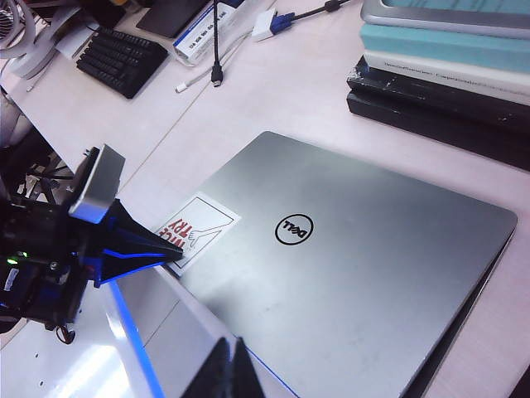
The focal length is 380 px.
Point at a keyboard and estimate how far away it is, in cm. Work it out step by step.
Location: (122, 60)
Edge pixels: (106, 85), (135, 37)
Apparent size = √((135 − 106)² + (85 − 37)²) = 56 px
Actual size ≈ 13.3 cm
Depth = focal length × actual size ÷ apparent size = 380 × 13.3 ÷ 56 = 90.2 cm
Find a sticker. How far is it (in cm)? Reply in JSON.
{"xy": [203, 220], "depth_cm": 49.4}
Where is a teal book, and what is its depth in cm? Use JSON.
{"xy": [498, 53], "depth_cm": 31.5}
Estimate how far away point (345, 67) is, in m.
0.53
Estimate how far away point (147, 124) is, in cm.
72.5
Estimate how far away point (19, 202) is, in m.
0.34
